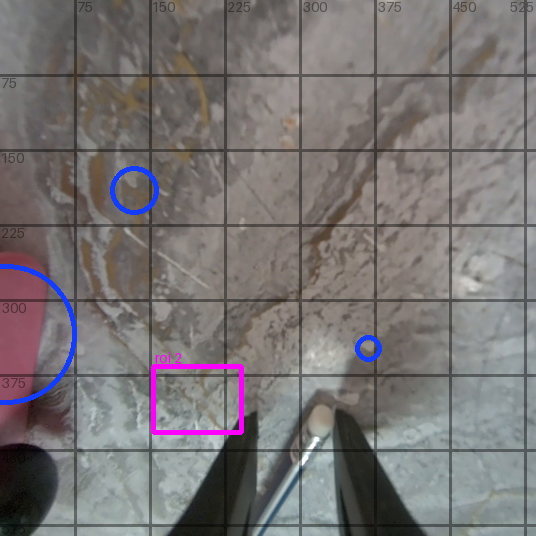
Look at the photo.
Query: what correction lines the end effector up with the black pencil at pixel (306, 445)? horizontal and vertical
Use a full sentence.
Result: The gripper is lined up with the black pencil at pixel (306, 445) once it moves 0.2 cm right and 0.7 cm down.
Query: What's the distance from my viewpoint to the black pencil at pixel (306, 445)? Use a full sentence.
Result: Along the camera's viewing axis, the black pencil at pixel (306, 445) is 9.9 cm out.
